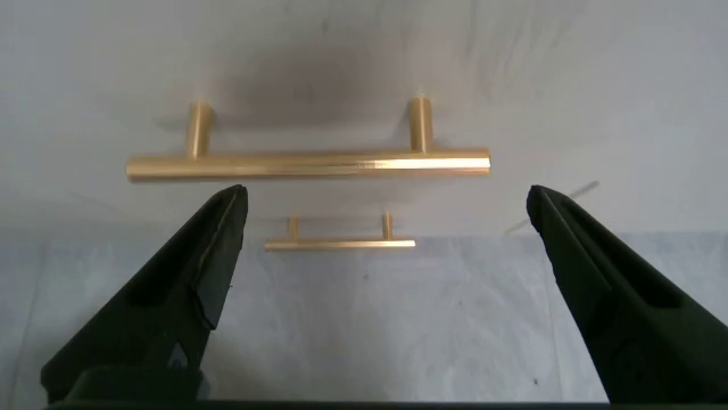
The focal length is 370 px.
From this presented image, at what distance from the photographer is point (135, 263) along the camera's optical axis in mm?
570

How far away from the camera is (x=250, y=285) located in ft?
1.850

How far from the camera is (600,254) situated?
0.310 feet

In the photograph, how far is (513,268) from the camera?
569mm

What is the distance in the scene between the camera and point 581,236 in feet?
0.326

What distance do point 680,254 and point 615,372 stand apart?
65.8 cm

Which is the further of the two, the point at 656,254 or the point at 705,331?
the point at 656,254

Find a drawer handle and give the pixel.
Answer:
[307,165]

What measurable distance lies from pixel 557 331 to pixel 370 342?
0.284 metres

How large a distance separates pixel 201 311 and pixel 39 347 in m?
0.667

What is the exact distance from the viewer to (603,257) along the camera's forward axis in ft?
0.307

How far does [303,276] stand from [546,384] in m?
0.391

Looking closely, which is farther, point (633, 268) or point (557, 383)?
point (557, 383)

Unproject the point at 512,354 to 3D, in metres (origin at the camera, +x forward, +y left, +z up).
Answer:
(0.546, -0.222, -0.222)

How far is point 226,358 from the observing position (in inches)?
21.60

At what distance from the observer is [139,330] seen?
7.5 centimetres

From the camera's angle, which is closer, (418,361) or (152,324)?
(152,324)

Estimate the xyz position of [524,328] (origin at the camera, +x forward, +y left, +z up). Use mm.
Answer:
(556, -245, -187)
